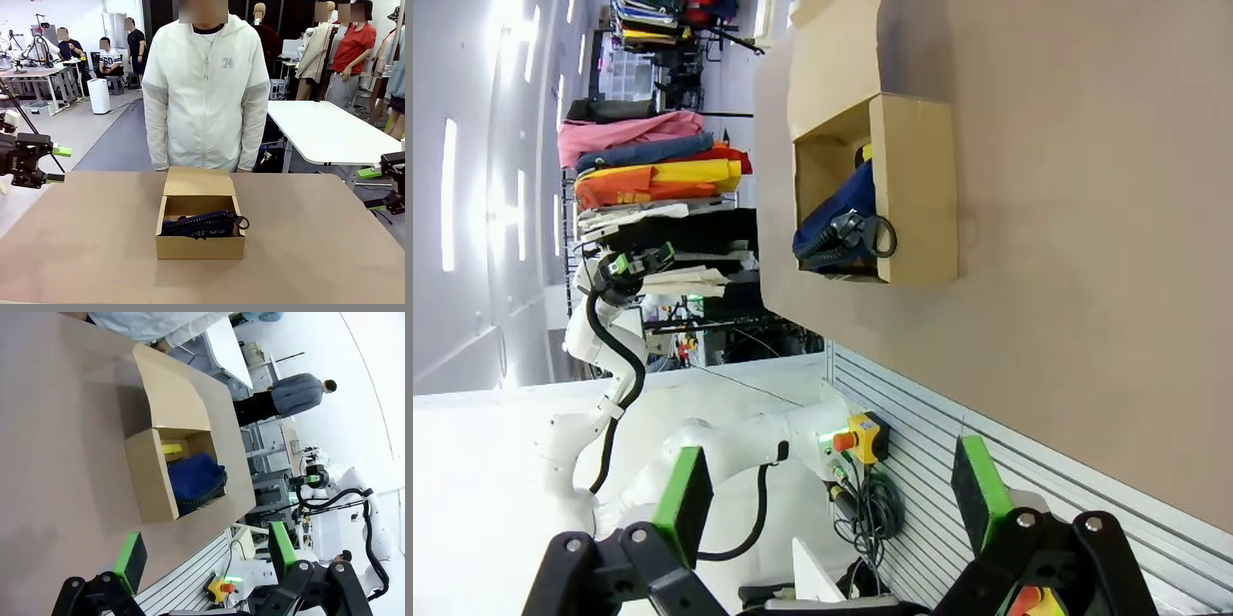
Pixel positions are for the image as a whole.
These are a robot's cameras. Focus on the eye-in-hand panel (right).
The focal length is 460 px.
1. Guess how far point (1147, 295) is from the lens. I need it in mm. No need to be exact.
I'd say 263 millimetres.
2. how far is it point (587, 223) to the box at (915, 191)
I need it in mm. No need to be exact.
Just about 1885 millimetres.
3. Find the distance between point (587, 223) and the camera. I need it in mm. No need to be exact.
About 1878 millimetres from the camera.
4. Guess how far point (774, 453) is from the lens. I need it in mm. No need to be exact.
It's 947 millimetres away.
5. Check if point (1122, 56) is closer to camera than the box at (915, 191).
yep
6. From point (755, 395), how far is point (1147, 295) (mm)? No need to be exact.
It's about 1909 millimetres.
